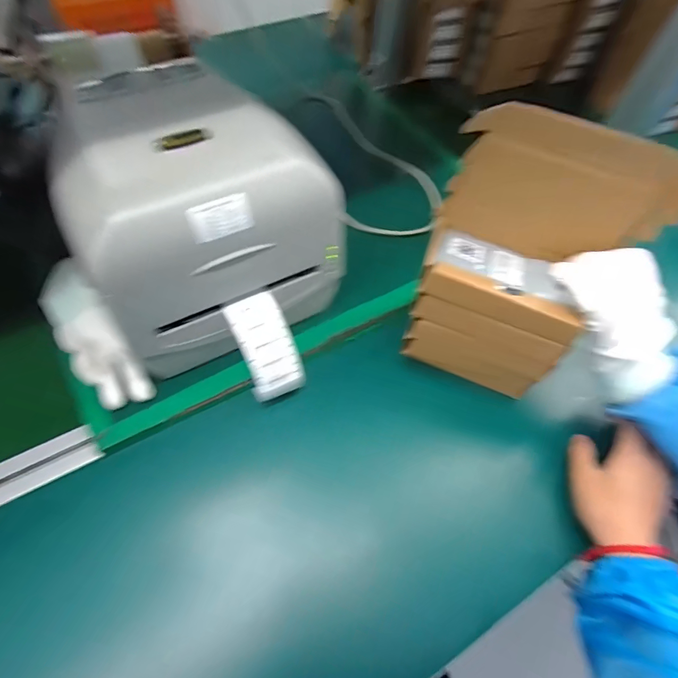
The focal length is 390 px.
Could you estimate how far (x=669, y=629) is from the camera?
0.857ft

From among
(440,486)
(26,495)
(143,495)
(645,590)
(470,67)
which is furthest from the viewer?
(470,67)

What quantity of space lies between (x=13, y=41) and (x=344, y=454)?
0.572m

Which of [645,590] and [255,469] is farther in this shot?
[255,469]

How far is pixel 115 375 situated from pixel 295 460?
0.733 feet

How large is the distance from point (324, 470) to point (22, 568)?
1.049 feet

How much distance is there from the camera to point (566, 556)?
0.363m

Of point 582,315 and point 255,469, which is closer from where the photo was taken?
point 582,315

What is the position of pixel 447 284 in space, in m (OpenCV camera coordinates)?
(0.086, -0.041, 0.326)

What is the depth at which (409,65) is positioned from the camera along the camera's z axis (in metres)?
0.703

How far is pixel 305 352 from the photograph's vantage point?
419 mm

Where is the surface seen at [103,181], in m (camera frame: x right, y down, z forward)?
(-0.176, -0.115, 0.290)

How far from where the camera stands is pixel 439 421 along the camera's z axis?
1.478 feet

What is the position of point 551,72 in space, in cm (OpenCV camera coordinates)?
(35.2, -43.9, 72.7)

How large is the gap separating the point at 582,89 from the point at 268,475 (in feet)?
2.674

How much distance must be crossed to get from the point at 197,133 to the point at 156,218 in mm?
77

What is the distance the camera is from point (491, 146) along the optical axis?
303 millimetres

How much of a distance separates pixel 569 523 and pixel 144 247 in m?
0.443

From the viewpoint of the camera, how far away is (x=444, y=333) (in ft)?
1.278

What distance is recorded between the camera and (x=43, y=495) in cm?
33.0

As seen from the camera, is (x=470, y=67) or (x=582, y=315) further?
(x=470, y=67)

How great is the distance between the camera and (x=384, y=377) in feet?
1.493

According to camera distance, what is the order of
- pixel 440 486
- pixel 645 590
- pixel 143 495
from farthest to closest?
pixel 440 486 → pixel 143 495 → pixel 645 590
